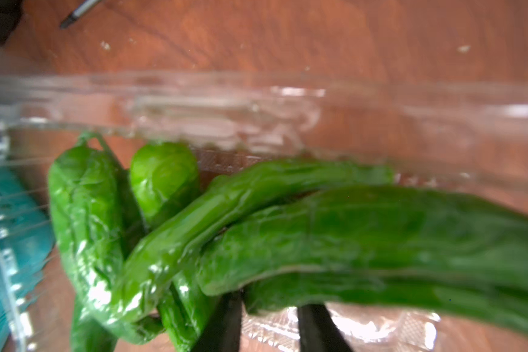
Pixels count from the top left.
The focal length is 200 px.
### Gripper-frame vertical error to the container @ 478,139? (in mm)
up 66 millimetres

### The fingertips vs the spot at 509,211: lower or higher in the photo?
lower

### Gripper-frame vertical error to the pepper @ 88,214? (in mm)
up 34 millimetres

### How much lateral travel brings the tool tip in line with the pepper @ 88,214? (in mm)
left 79 millimetres

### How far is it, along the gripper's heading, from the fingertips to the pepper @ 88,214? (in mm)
around 5 millimetres

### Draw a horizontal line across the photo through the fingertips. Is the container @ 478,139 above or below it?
above

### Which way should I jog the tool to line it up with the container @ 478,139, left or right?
right

